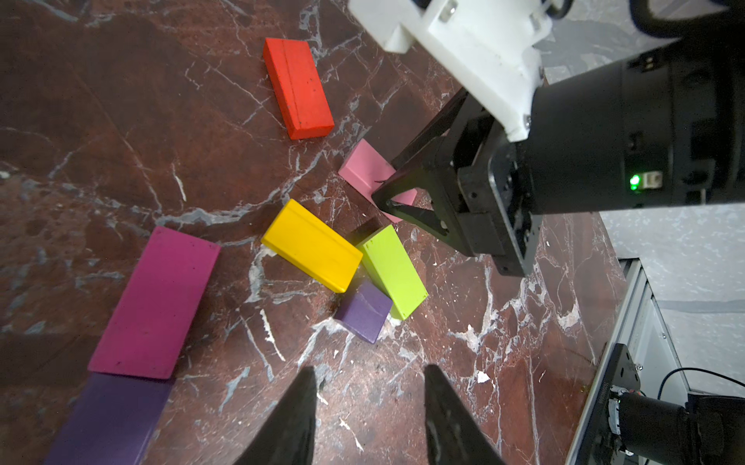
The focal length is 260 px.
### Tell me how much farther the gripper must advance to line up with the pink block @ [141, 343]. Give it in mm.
18 mm along the approach axis.

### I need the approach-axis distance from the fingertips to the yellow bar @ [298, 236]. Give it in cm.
Approx. 8 cm.

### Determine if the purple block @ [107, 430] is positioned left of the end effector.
yes

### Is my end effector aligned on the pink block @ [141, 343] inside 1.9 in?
no

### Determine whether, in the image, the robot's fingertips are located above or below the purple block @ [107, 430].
In the image, the robot's fingertips are above the purple block @ [107, 430].

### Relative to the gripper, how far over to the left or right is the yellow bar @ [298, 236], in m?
Maybe 0.04 m to the left.

